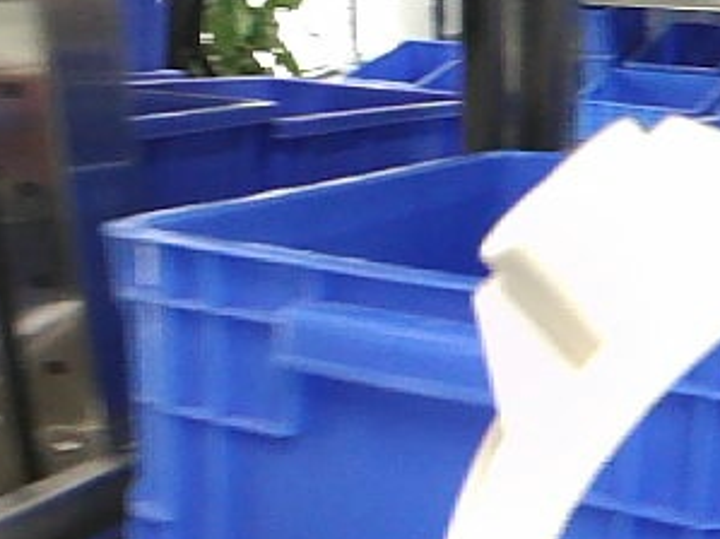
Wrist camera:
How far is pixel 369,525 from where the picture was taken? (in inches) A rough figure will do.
19
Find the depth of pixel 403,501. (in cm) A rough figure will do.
47
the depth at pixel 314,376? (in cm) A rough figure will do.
48
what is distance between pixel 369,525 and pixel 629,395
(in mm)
392
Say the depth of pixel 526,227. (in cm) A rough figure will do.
12
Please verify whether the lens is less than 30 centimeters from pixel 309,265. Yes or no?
No.
